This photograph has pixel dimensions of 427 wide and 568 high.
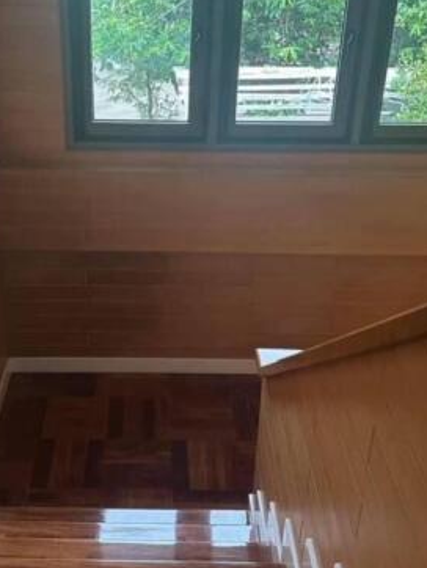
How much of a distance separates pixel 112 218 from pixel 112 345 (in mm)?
705

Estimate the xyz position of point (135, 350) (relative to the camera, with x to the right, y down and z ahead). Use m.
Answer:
(-0.39, 0.33, 3.70)

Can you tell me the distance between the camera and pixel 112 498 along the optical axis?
10.2ft

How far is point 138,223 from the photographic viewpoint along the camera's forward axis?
3.33 metres

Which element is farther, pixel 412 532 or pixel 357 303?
pixel 357 303

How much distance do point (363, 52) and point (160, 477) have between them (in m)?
1.99

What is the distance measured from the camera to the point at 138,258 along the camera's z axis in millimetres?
3453

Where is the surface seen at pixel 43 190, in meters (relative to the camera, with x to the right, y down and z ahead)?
(-0.75, -0.41, 3.23)

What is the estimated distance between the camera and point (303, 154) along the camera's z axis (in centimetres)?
328

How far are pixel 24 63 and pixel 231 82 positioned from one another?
2.92 ft

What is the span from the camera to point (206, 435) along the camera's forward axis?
3426mm

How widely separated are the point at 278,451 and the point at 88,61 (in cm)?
180

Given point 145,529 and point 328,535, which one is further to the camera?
point 145,529

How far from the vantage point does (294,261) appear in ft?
11.5

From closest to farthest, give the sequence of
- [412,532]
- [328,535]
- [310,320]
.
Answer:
[412,532]
[328,535]
[310,320]

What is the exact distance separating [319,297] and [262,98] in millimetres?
982

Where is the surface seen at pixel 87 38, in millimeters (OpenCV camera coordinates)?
(-535, -1043, 3076)

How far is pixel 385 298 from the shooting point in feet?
11.8

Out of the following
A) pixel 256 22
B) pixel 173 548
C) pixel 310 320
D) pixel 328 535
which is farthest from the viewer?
pixel 310 320

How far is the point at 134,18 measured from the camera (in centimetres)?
306

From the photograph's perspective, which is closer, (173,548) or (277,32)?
(173,548)

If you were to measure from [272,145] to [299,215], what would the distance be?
33cm

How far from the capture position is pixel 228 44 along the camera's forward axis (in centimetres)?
312
